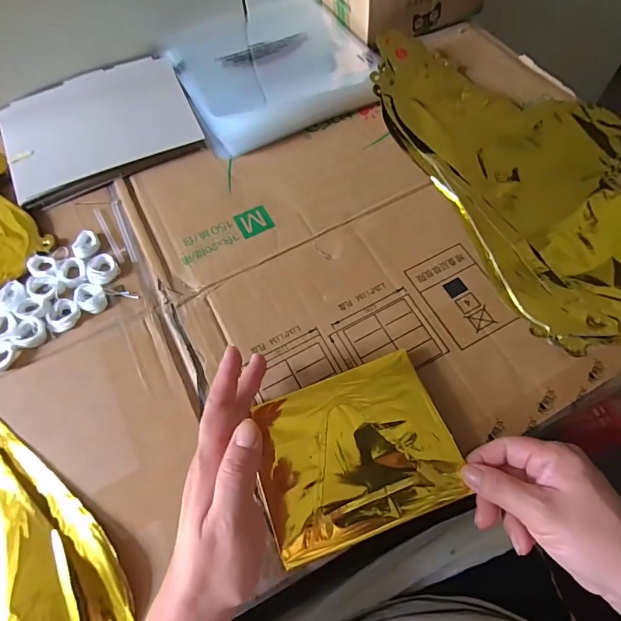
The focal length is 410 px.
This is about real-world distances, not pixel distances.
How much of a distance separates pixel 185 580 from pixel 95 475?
143 mm

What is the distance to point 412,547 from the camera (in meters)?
0.435

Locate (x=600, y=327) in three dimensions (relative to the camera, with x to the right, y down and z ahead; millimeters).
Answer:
(251, 15, 351)

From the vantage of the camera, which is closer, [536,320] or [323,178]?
[536,320]

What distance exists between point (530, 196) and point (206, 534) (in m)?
0.411

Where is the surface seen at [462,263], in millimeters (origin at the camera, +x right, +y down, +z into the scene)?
(145, -45, 390)

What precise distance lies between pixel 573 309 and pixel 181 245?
37.1 centimetres

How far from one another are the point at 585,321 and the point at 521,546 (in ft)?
0.645

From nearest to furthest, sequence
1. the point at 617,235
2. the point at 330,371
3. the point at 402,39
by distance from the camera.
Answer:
the point at 330,371 → the point at 617,235 → the point at 402,39

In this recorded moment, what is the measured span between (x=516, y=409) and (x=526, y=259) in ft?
0.470

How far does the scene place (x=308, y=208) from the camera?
43.2 cm

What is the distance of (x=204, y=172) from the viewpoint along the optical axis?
1.524ft

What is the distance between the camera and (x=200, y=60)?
52.8 centimetres

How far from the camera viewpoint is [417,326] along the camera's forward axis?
0.365 m

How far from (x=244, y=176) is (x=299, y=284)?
6.11 inches

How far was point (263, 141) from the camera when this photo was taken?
0.480 m

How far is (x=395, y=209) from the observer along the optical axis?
16.55 inches

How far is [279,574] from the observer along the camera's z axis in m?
0.292

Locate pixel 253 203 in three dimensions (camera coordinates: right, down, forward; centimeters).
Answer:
(-6.0, -11.4, 44.1)

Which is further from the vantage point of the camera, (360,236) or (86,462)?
(360,236)

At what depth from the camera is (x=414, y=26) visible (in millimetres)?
542

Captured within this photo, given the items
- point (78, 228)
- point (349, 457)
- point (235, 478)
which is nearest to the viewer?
point (235, 478)

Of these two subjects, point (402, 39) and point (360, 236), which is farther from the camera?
point (402, 39)
